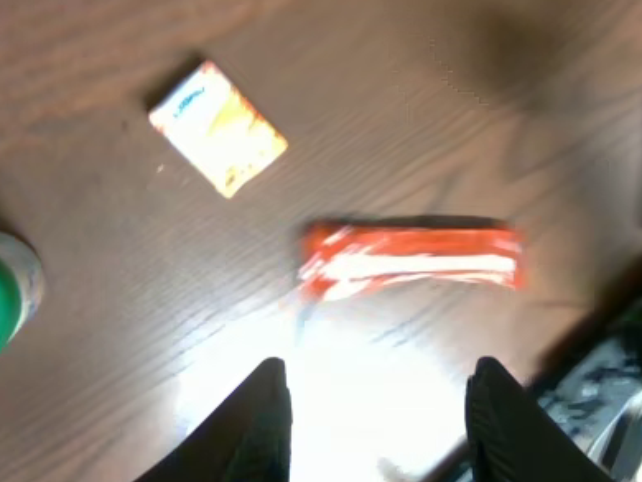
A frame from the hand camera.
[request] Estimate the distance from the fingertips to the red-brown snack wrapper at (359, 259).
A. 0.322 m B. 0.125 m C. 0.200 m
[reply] A
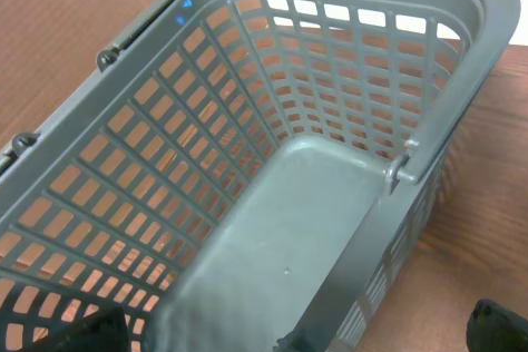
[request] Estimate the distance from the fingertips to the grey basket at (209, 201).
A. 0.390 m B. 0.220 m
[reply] A
